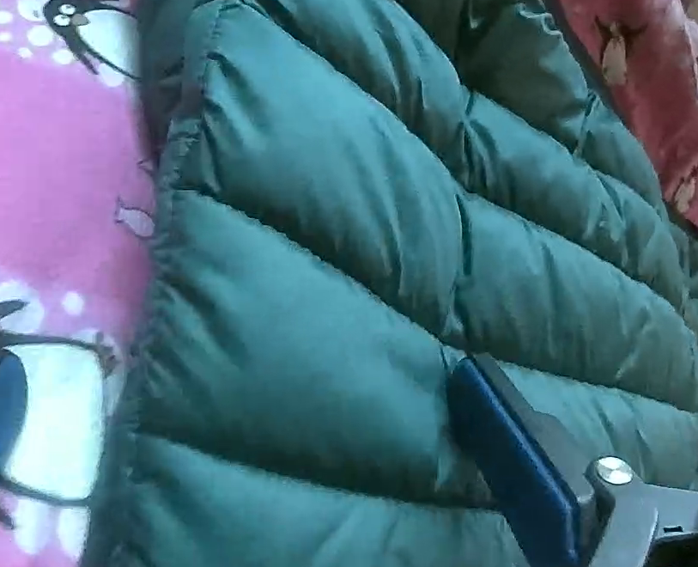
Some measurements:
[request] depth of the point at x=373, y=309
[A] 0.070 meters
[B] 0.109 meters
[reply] B
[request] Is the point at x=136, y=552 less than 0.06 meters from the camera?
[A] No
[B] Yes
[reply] A
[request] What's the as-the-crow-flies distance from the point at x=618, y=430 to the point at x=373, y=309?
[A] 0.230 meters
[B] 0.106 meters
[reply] B
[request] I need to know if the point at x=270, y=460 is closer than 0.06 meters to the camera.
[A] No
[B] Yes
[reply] A
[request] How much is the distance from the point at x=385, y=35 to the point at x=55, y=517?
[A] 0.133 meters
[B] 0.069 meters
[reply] A
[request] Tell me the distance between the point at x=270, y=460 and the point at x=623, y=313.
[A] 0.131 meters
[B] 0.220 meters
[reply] A
